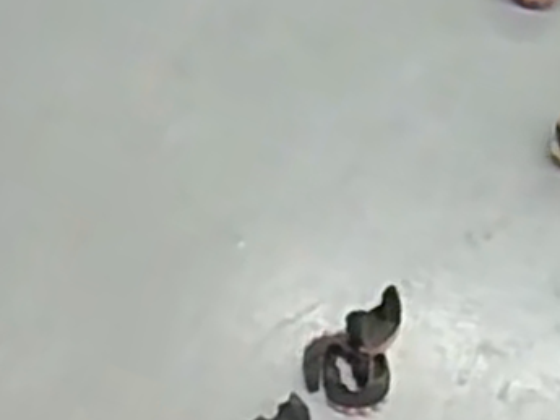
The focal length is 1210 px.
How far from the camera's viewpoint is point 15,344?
29.8cm

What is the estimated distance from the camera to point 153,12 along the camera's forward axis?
32.0 centimetres

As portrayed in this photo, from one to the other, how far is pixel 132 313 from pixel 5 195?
1.77 inches

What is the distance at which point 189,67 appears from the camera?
31.5cm

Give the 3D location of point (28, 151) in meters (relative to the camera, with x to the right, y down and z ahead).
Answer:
(-0.063, -0.015, 0.313)

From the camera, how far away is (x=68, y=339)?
297 mm

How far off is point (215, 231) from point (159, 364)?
35mm

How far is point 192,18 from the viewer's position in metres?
0.318

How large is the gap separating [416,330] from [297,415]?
3.5cm

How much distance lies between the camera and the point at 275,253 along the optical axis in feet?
0.977

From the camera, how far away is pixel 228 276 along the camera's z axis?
0.297m

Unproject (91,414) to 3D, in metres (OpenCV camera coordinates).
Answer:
(-0.044, 0.048, 0.291)

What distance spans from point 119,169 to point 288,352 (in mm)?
64

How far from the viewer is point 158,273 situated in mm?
300

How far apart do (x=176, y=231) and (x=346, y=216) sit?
4.2 centimetres

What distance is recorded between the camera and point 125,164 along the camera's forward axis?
1.015ft

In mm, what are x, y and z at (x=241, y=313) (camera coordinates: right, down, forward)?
(-9, 25, 294)
